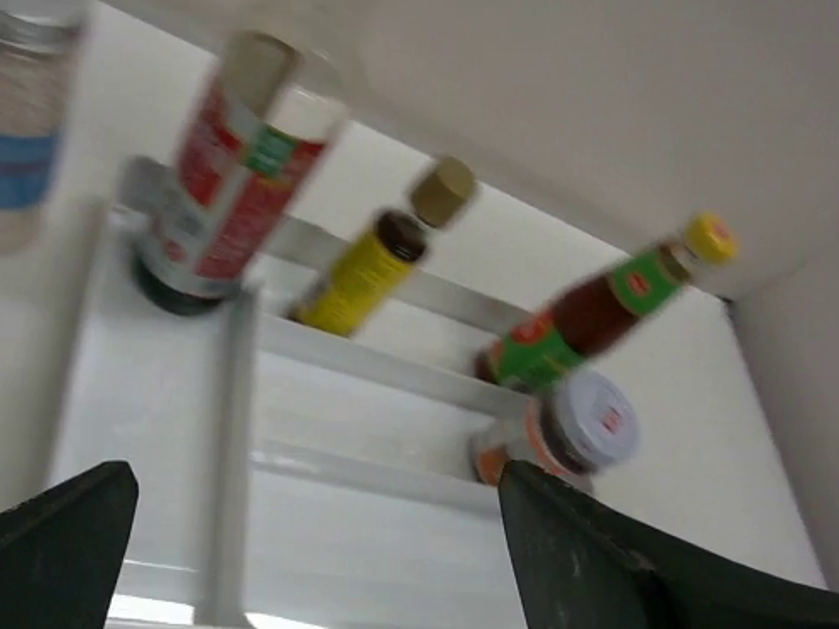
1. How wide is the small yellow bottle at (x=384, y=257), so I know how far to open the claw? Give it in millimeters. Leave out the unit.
33
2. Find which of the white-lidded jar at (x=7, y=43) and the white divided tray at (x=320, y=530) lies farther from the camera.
white divided tray
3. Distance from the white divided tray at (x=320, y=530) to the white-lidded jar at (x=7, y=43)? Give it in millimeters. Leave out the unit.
274
